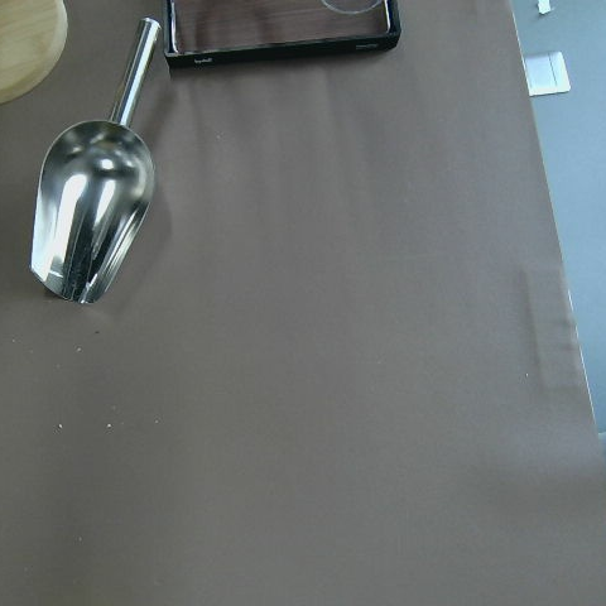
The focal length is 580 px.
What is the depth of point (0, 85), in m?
0.527
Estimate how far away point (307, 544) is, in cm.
43.9
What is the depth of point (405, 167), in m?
0.501
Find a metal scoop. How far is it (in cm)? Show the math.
Position in the image: (96, 179)
Endpoints: (56, 141), (154, 174)
Apparent span = √((154 - 56)² + (174 - 141)²) = 103 px
Actual span ≈ 8.5 cm
Distance = focal length × actual span / apparent span = 580 × 8.5 / 103 = 47.9 cm
